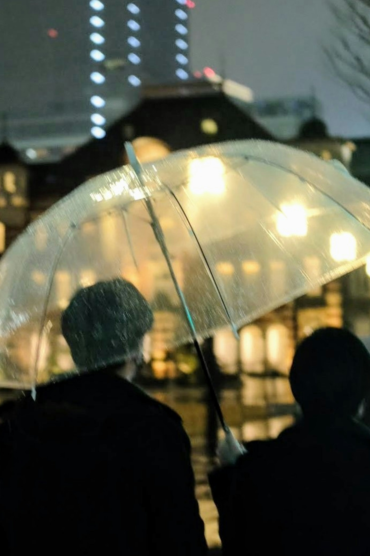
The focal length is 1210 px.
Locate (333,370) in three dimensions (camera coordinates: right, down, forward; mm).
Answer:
(383, 236, 3124)

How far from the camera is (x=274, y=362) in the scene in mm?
78506

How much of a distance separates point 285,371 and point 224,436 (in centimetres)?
7051

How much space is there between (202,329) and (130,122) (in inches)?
2832

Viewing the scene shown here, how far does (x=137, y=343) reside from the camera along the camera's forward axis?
3237 millimetres

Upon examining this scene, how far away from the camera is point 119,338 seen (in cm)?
320

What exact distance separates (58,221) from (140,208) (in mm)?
421

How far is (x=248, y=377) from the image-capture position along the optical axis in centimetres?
7237

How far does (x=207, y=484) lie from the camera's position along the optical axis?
1878 centimetres

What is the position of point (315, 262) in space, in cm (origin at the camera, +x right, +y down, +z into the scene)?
(49, -6, 459)

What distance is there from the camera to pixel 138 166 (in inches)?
162

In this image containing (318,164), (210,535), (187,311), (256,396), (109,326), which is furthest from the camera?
(256,396)

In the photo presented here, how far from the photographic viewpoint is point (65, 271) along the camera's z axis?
4010 mm

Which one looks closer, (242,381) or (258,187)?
(258,187)

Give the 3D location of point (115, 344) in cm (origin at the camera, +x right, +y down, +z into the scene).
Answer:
(-18, 18, 320)

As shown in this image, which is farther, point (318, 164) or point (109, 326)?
point (318, 164)

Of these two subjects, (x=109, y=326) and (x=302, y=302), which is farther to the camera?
(x=302, y=302)

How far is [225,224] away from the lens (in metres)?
4.75

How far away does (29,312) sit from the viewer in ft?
12.9

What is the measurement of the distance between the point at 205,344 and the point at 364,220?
6.86 m

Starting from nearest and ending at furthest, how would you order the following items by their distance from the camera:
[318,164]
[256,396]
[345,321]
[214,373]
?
1. [318,164]
2. [214,373]
3. [256,396]
4. [345,321]

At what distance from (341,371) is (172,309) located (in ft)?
4.51

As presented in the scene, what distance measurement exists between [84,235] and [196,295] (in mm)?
584
